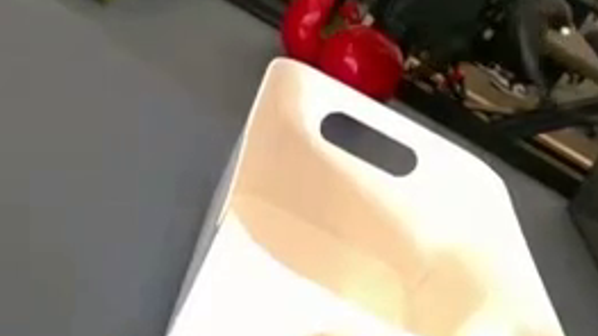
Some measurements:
Which has more distance from the camera: the surface at (162, 275) or the surface at (205, 42)?
=> surface at (205, 42)
Which has the larger distance to the camera, the surface at (171, 207) or the surface at (412, 85)?
=> surface at (412, 85)
What's the distance to the surface at (585, 244) from the camera position? Answer in metres. Number only.
=> 0.639
Which object, the surface at (26, 155) or the surface at (148, 73), has more distance to the camera?
=> surface at (148, 73)
